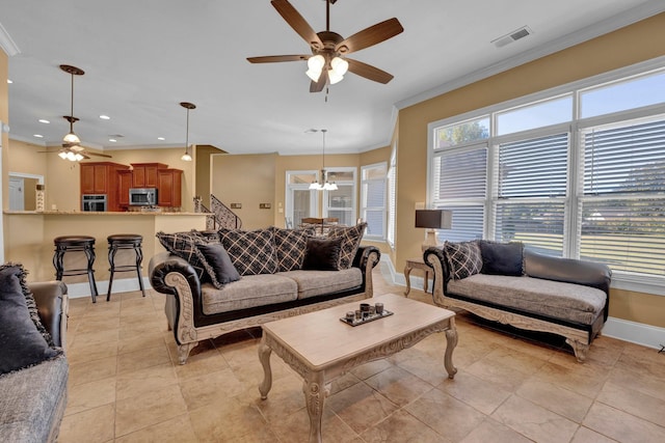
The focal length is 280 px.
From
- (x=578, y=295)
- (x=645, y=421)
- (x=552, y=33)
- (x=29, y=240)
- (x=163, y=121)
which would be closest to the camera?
(x=645, y=421)

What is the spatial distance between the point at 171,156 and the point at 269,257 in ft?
20.1

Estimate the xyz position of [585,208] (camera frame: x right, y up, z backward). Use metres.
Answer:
(2.67, 0.14, -2.96)

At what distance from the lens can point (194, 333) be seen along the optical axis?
7.47 feet

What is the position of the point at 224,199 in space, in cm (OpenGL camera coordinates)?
(-333, 67, -869)

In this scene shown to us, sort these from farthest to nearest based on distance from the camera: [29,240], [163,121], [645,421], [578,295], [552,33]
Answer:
[163,121] > [29,240] > [552,33] > [578,295] > [645,421]

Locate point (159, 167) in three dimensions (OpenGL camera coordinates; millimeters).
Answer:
(-4525, 1413, -7348)

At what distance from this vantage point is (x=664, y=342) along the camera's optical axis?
2.53 metres

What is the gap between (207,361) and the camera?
2285 mm

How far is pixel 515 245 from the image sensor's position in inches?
129

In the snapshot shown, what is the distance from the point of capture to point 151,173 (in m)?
7.36

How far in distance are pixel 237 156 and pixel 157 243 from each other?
4828 millimetres

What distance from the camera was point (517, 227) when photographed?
350 centimetres

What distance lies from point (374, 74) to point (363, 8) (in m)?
0.65

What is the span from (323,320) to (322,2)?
2713 mm

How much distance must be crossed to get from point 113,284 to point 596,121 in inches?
250

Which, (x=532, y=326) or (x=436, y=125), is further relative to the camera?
(x=436, y=125)

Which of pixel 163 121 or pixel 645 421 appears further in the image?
pixel 163 121

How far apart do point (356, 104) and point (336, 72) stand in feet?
8.67

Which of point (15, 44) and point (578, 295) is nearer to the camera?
point (578, 295)

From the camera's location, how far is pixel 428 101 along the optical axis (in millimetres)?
4402

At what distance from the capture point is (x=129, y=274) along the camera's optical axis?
425 cm

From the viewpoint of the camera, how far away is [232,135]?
21.9 feet
